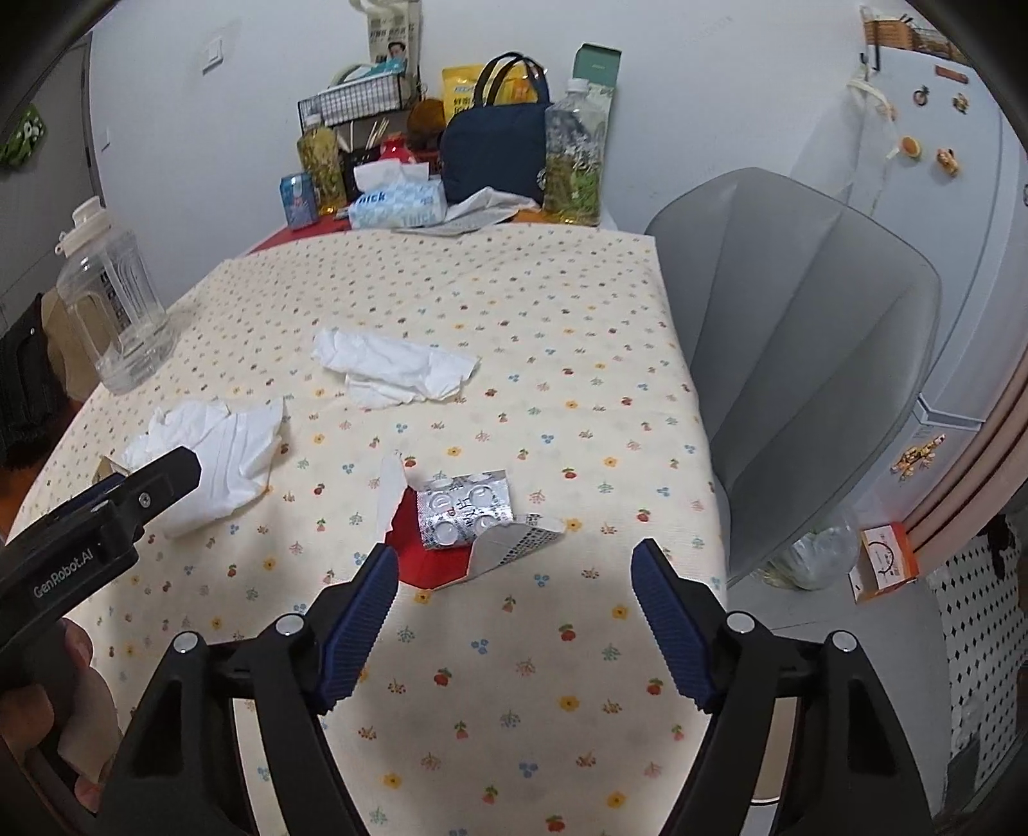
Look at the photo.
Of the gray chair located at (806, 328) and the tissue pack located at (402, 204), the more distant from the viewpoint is the tissue pack.
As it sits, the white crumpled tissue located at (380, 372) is 3.0 cm tall.
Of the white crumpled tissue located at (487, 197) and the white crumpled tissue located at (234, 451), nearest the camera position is the white crumpled tissue located at (234, 451).
